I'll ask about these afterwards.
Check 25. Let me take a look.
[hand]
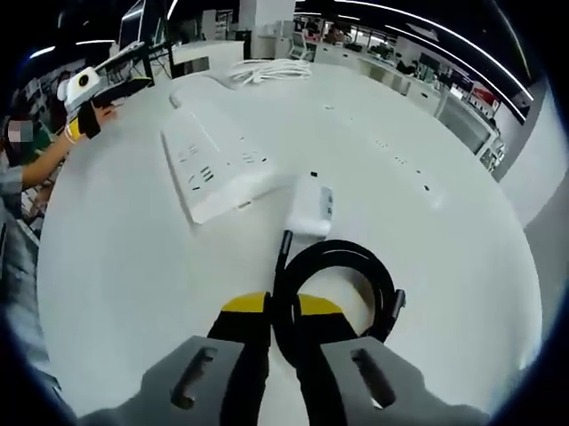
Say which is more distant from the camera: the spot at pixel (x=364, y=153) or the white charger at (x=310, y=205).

The spot at pixel (x=364, y=153).

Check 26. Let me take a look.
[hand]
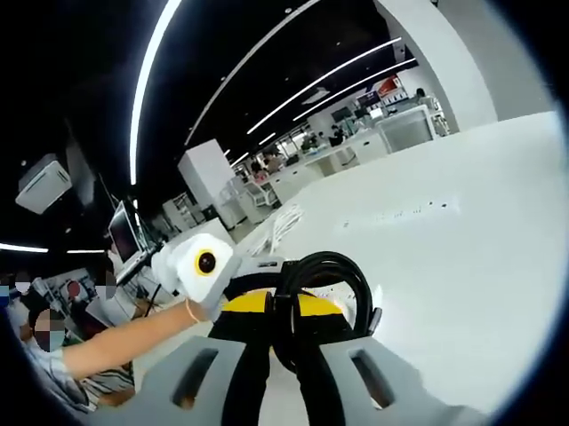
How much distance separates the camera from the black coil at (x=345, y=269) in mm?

125 millimeters.

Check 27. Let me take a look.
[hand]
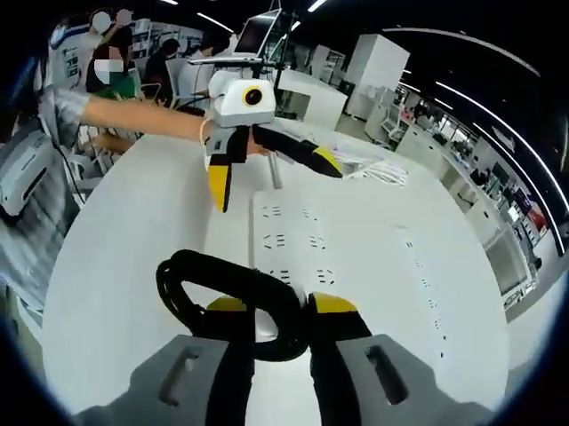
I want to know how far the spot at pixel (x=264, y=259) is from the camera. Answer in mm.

197 millimeters.

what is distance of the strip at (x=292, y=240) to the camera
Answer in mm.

214 millimeters.

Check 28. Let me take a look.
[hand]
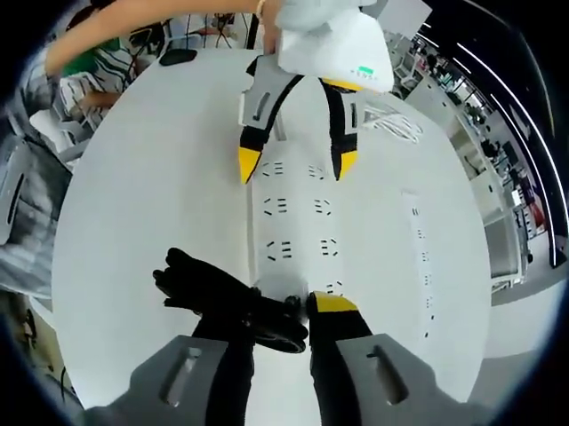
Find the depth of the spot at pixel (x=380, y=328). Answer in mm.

194 millimeters.

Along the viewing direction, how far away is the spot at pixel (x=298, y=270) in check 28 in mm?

169 millimeters.

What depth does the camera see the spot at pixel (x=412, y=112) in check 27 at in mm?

2842 millimeters.

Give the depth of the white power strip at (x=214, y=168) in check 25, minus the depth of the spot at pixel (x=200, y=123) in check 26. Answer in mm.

-3348 millimeters.

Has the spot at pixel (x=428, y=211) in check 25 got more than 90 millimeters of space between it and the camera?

Yes.

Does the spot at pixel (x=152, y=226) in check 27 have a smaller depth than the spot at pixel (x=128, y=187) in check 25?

No.

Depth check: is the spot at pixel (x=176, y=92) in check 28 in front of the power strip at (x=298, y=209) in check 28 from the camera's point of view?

No.

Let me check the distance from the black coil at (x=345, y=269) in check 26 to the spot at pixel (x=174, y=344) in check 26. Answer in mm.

407 millimeters.

